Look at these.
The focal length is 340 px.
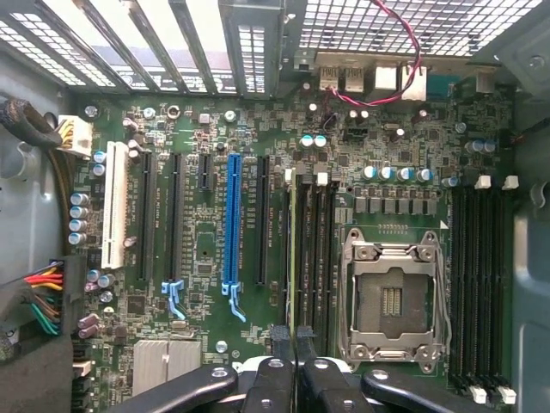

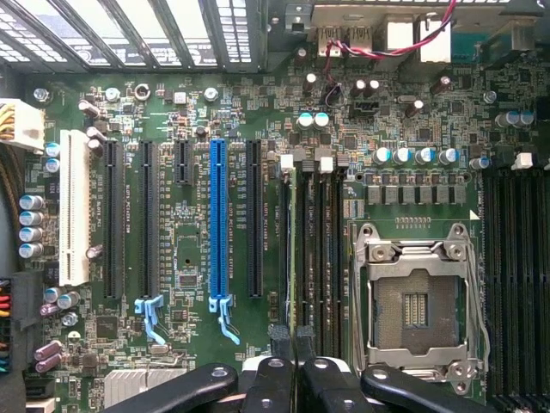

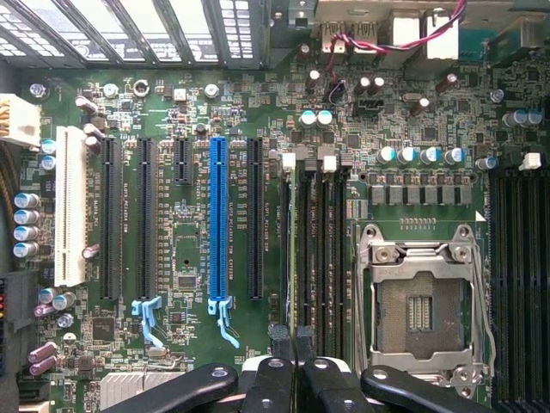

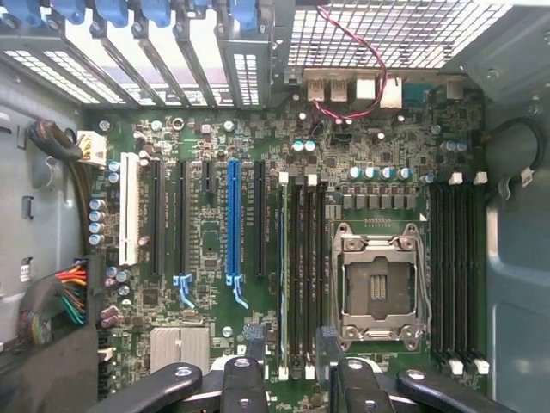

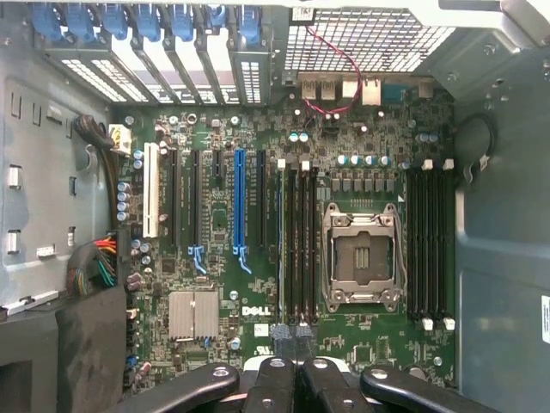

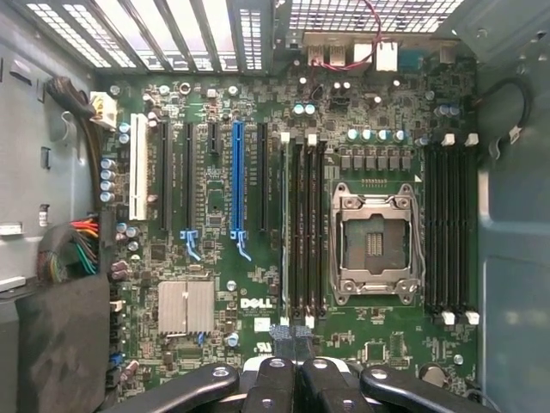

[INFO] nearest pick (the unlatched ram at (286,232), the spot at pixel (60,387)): the spot at pixel (60,387)
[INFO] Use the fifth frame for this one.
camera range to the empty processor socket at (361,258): 32.5 centimetres
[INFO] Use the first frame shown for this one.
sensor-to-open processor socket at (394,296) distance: 24.6 centimetres
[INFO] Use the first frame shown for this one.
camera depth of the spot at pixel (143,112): 24.7 centimetres
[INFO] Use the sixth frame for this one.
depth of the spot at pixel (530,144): 24.2 centimetres
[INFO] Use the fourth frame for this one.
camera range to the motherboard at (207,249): 27.6 centimetres
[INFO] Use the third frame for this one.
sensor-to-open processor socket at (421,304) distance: 19.8 centimetres
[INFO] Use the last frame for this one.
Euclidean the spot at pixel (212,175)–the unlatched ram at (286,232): 8.3 centimetres
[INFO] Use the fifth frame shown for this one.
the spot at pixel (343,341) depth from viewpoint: 32.5 centimetres
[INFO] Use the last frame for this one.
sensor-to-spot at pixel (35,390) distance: 18.1 centimetres
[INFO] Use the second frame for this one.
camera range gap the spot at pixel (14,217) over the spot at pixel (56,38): 2.8 centimetres
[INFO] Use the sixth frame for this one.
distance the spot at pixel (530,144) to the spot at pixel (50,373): 34.8 centimetres
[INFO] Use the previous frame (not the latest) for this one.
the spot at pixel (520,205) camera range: 25.1 centimetres
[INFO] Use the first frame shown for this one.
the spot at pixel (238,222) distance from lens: 24.3 centimetres
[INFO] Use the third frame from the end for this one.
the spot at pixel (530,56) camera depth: 18.8 centimetres
